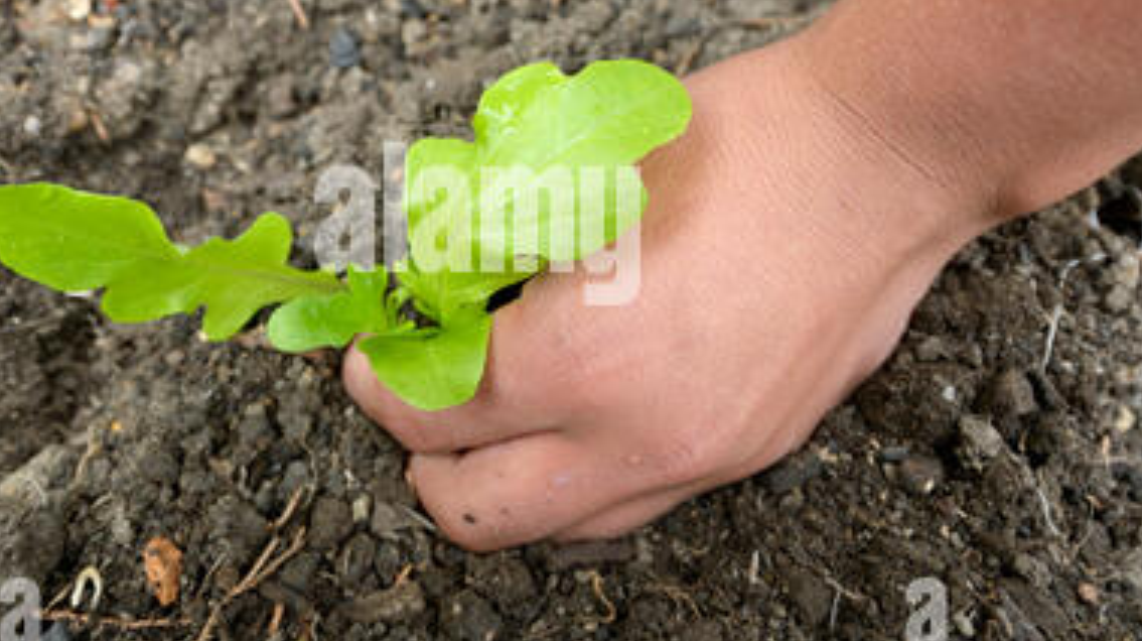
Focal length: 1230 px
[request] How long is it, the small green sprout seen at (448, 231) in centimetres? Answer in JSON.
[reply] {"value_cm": 11.0}
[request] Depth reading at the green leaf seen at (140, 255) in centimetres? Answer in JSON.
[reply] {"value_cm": 19.0}
